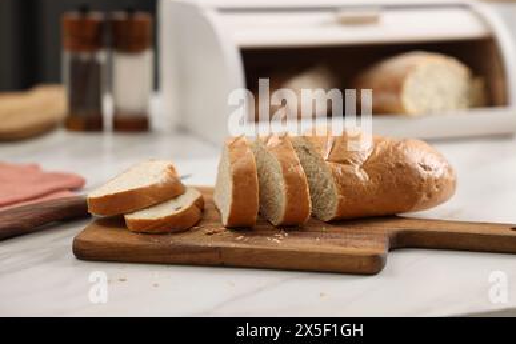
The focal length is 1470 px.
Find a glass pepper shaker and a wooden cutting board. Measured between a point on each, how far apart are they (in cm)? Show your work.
Glass pepper shaker: pixel (84, 68), depth ≈ 177.7 cm
Wooden cutting board: pixel (302, 240), depth ≈ 128.6 cm
Difference across the image ≈ 31.3 cm
Depth difference = 177.7 - 128.6 = 49.1 cm
Total distance = sqrt(difference across the image^2 + depth difference^2) = sqrt(31.3^2 + 49.1^2) = 58.2 cm
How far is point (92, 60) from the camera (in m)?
1.774
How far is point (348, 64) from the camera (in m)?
1.841
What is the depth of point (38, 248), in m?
1.318
